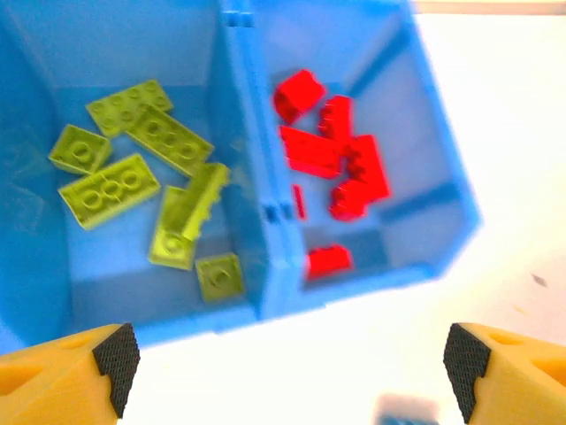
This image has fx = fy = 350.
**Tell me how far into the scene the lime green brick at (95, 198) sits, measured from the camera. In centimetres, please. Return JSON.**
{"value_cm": 26.3}

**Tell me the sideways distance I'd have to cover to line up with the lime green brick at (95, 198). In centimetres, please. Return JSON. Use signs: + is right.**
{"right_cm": -14.6}

